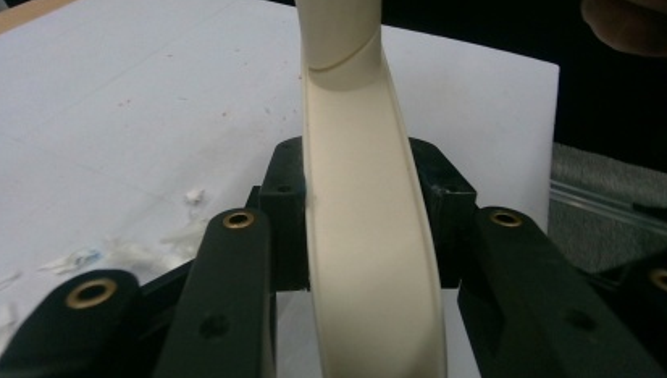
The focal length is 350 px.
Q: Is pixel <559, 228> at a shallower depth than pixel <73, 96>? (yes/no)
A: no
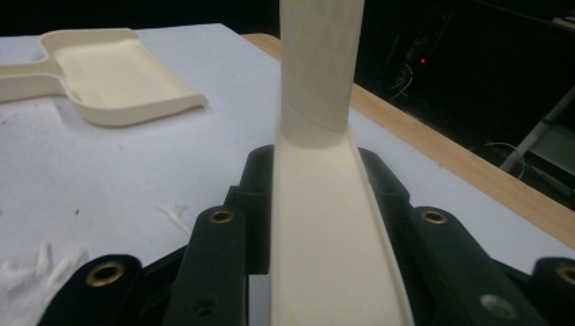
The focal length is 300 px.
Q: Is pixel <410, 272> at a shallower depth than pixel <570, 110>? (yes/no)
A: yes
